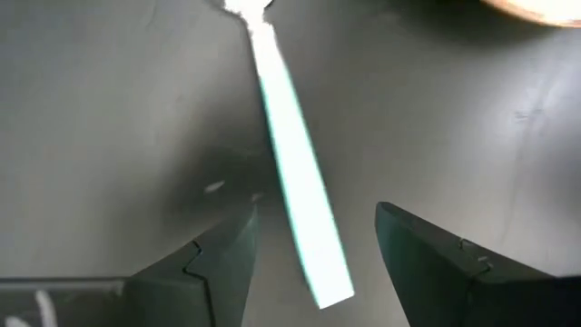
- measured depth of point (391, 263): 9.3 cm
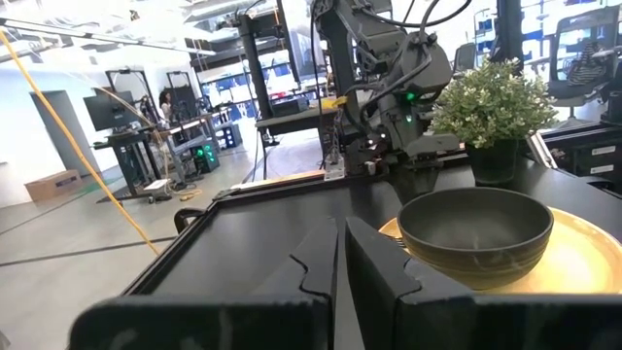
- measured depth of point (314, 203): 69.5 cm
